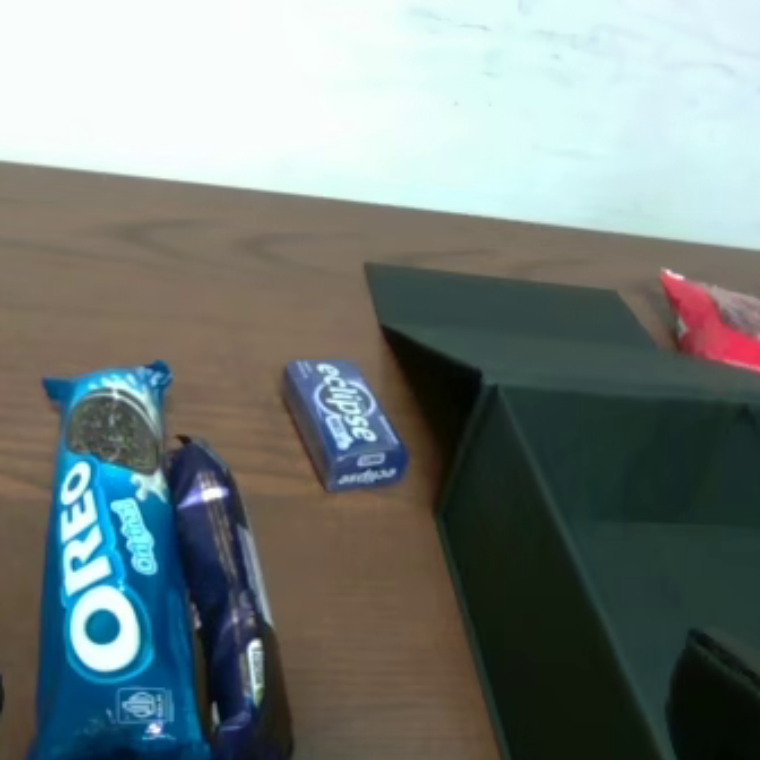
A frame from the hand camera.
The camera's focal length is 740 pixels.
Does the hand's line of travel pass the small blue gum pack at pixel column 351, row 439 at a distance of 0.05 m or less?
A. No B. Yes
A
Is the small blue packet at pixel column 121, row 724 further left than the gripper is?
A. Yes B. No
A
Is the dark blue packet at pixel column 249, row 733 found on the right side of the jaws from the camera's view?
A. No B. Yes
A
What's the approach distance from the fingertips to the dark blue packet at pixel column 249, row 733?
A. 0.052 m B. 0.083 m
B
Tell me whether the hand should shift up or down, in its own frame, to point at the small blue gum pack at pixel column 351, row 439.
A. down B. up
A
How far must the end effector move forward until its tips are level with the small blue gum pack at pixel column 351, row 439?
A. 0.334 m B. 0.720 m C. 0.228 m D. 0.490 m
C
